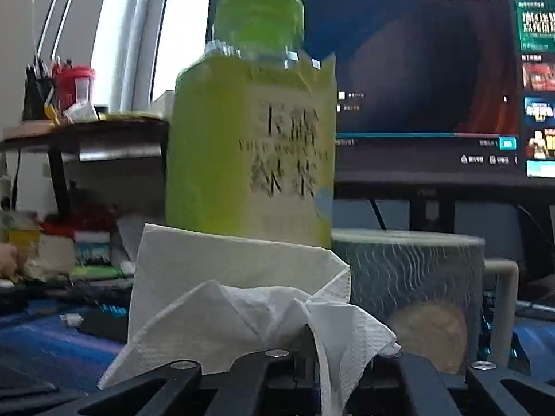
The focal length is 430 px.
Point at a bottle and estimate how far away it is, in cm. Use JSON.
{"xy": [255, 109], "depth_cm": 14.6}
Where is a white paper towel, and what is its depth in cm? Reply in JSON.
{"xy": [210, 299], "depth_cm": 11.0}
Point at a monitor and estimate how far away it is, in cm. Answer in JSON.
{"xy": [497, 71], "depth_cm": 43.9}
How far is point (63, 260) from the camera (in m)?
0.533
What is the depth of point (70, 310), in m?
0.365
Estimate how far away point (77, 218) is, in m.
0.609
